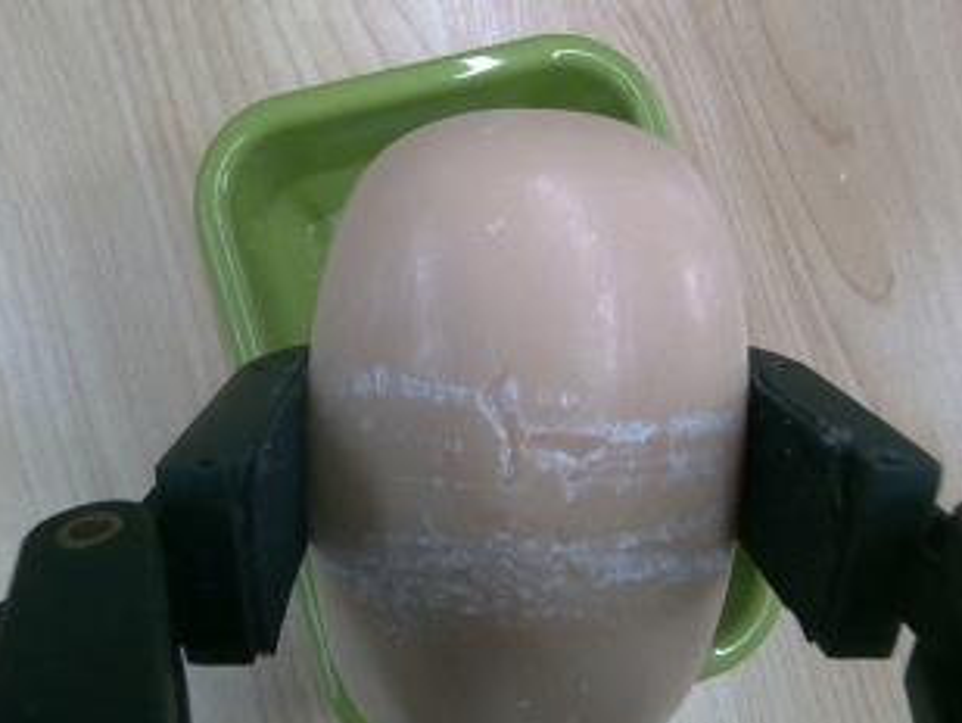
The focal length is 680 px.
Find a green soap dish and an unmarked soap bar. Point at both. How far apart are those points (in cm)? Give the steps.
Green soap dish: at (287, 157), depth ≈ 13.3 cm
Unmarked soap bar: at (527, 350), depth ≈ 7.5 cm
Difference in the image plane ≈ 5.9 cm
Depth difference = 13.3 − 7.5 = 5.8 cm
Total distance = √(difference in the image plane² + depth difference²) = √(5.9² + 5.8²) = 8.3 cm
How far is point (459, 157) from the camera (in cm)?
8.0
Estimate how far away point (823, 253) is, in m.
0.17
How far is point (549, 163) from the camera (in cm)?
7.9
